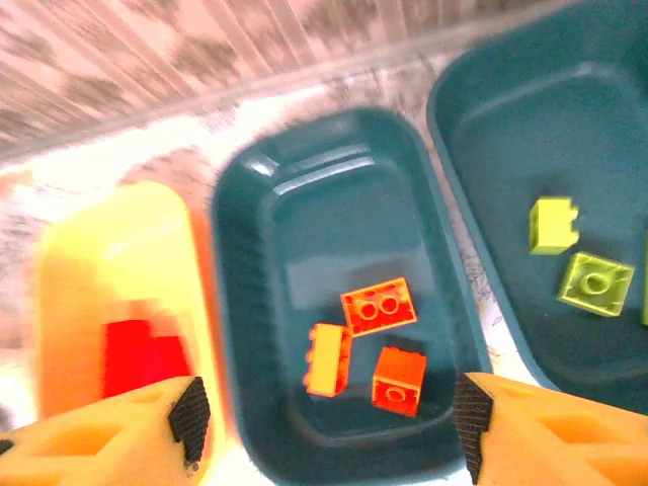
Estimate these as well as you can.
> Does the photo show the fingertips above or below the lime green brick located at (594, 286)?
In the photo, the fingertips are below the lime green brick located at (594, 286).
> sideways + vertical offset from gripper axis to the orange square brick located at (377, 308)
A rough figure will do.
Aligning the claw with the orange square brick located at (377, 308) in gripper coordinates takes 4 cm right and 9 cm down.
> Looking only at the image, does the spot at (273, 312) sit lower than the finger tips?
No.
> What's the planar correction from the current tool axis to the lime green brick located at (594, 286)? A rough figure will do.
To center the lime green brick located at (594, 286) on the tool axis, the gripper moves 17 cm right and 6 cm down.
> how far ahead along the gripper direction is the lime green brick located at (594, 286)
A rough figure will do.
The lime green brick located at (594, 286) is 15 cm ahead.
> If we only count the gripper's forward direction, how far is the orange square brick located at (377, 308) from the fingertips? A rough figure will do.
I'd say 17 cm.
